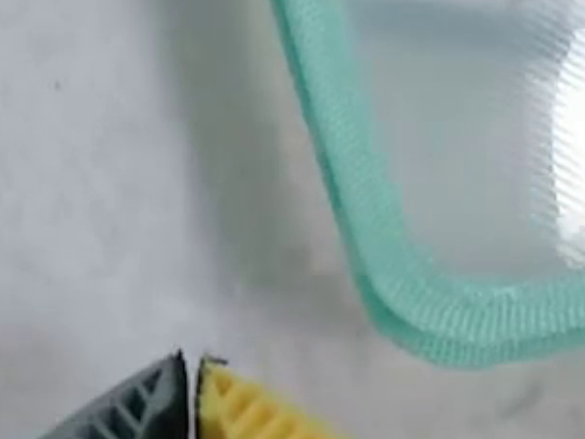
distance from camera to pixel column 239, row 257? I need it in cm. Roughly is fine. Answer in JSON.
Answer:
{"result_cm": 18}
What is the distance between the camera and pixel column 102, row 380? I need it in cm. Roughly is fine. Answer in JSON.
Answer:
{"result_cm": 18}
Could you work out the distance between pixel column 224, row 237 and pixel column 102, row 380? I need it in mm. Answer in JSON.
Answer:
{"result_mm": 39}
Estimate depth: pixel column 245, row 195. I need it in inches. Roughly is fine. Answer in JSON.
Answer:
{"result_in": 7}
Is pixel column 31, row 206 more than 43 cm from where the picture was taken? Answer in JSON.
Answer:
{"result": false}
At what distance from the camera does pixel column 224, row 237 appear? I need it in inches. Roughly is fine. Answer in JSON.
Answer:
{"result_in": 7}
